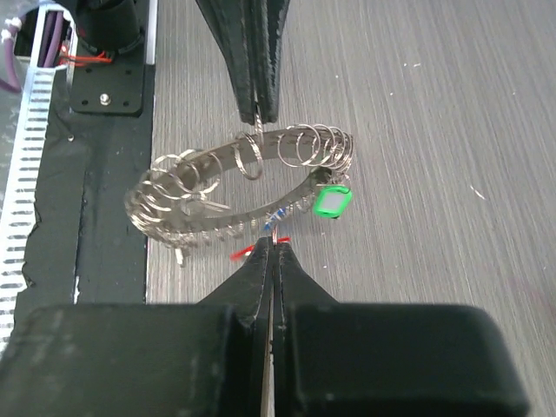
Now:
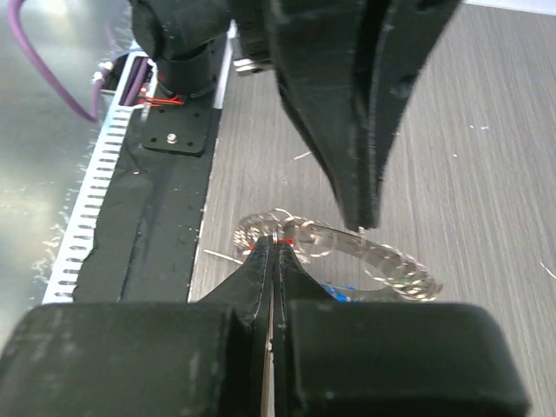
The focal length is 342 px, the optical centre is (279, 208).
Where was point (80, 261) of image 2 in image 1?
[24, 237]
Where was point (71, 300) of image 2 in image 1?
[22, 277]
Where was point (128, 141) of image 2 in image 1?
[55, 106]
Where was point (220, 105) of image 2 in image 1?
[152, 60]
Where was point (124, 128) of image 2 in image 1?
[49, 92]
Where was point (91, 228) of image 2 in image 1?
[30, 201]
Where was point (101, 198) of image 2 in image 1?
[35, 170]
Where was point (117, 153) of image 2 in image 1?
[46, 120]
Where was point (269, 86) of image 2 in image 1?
[202, 35]
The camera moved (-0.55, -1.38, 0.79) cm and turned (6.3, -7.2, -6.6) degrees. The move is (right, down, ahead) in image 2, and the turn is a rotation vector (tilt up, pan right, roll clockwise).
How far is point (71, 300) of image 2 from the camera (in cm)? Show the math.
Match in image 1: (22, 277)
Lens distortion: small
With the camera's turn undone = (22, 277) rotated by (-6.3, 7.2, 6.6) degrees = (71, 283)
Parallax in y = 283 - 300 = -17 px
Pixels from centre = 283 - 208 = 75 px
Depth = (focal length * move down - pixels from centre * move ahead) / parallax = (342 * (-1.38) - 75 * 0.79) / (-17) = (-471.96 - 59.25) / (-17) = -531.21 / (-17) = 31.2 cm
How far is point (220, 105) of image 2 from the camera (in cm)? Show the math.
Match in image 1: (152, 60)
Lens distortion: small
With the camera's turn undone = (152, 60) rotated by (-6.3, 7.2, 6.6) degrees = (217, 97)
Parallax in y = 97 - 105 = -8 px, too small to triangulate
Depth by eye: about 40.9 cm
